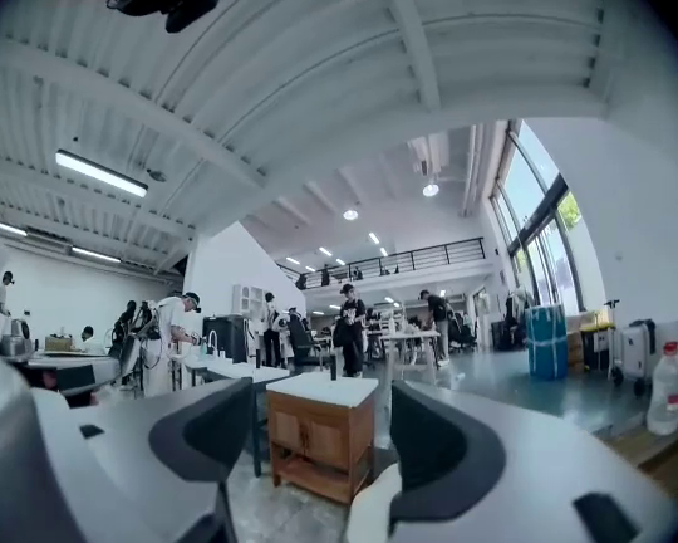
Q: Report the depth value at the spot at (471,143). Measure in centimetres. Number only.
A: 366
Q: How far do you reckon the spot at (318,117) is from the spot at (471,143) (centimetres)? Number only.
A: 434
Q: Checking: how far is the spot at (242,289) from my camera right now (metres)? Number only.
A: 3.96
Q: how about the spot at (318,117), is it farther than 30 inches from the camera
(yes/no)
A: Yes.
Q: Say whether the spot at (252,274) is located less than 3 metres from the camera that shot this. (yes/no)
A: No.
